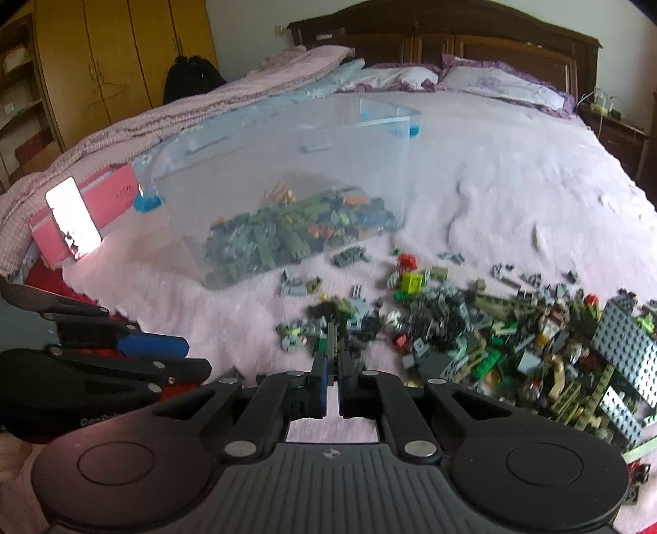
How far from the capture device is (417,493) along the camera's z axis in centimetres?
4.3

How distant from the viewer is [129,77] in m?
1.545

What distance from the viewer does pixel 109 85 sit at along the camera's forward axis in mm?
1435

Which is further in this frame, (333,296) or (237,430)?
(333,296)

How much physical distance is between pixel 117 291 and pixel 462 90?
1633 millimetres

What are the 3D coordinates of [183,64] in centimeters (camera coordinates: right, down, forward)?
(-124.9, -187.6, 183.3)

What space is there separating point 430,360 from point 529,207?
0.326 m

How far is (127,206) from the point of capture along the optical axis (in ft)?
1.867

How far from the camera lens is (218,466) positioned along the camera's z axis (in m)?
0.050

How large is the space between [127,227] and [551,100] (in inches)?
70.77

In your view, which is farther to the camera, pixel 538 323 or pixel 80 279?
pixel 80 279

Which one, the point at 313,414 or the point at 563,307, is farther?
the point at 563,307

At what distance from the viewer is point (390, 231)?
0.359m

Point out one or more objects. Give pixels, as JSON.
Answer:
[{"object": "large grey baseplate", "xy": [628, 345]}]

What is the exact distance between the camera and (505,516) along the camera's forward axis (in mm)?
33

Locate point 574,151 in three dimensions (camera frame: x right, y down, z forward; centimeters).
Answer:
(67.7, -37.8, 58.8)

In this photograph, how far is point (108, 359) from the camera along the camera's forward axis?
0.129 m

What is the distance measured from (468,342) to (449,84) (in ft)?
5.292
